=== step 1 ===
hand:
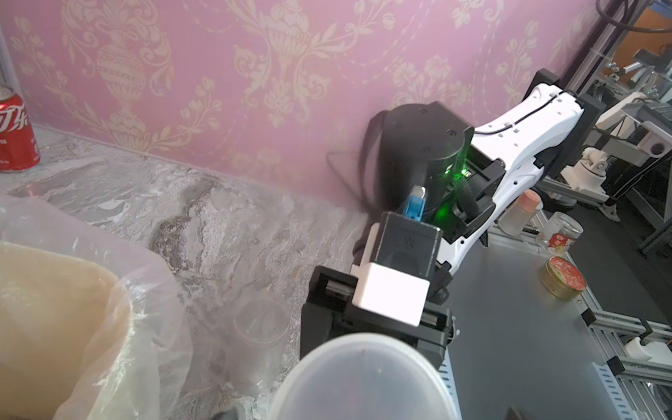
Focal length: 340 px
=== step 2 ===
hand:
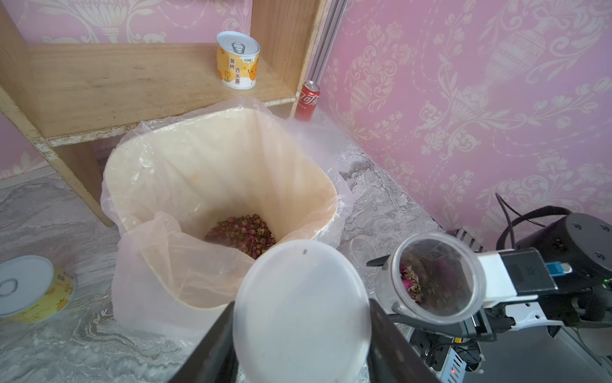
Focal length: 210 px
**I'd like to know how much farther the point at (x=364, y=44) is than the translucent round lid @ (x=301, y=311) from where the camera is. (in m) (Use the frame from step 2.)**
0.608 metres

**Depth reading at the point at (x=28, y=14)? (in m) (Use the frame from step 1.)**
0.652 metres

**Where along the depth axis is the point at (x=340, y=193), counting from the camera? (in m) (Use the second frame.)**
0.266 metres

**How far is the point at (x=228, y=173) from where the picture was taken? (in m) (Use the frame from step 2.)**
0.368 metres

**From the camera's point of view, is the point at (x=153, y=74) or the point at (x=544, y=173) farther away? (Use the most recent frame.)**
the point at (x=544, y=173)

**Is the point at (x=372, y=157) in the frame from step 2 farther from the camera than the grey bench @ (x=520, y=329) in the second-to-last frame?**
yes

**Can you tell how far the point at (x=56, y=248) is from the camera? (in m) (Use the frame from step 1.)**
0.220 metres

